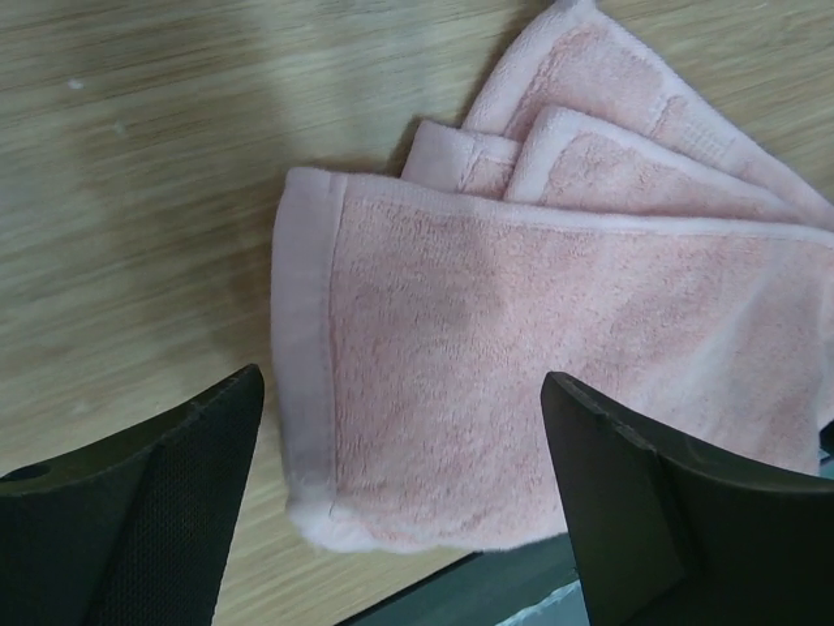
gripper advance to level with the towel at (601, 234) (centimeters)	5.1
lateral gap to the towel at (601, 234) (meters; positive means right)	0.066
